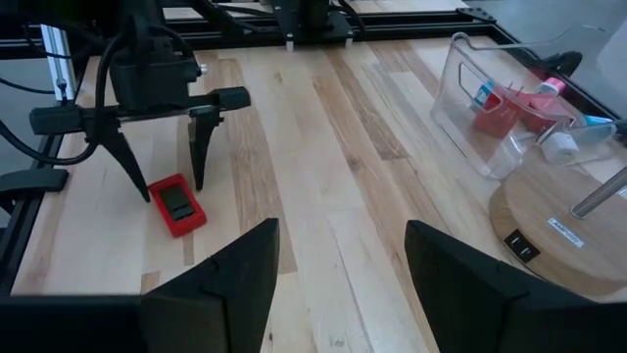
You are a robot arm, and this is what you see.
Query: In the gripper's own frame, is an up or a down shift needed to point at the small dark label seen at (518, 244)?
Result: Down
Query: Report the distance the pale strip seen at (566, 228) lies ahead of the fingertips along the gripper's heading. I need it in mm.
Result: 174 millimetres
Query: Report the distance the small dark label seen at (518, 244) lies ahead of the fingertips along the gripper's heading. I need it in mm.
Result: 171 millimetres
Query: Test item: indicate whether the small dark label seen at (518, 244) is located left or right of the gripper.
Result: Right
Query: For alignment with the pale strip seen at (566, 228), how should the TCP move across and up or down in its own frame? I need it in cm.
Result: Right 23.4 centimetres and down 9.8 centimetres
